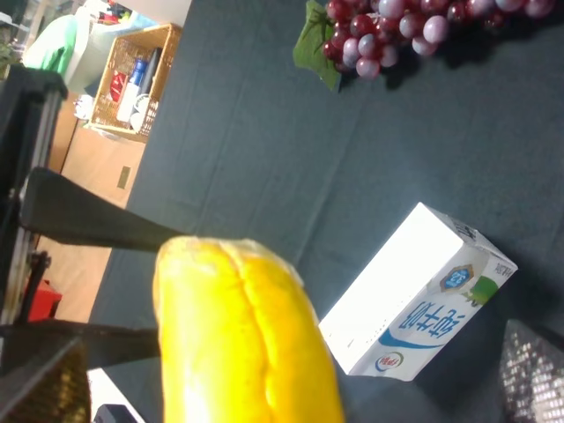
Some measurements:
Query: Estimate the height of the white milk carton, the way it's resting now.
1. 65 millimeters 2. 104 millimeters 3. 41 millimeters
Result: 1
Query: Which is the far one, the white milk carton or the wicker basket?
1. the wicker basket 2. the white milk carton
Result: 1
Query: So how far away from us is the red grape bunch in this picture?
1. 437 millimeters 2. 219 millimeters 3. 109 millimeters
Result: 1
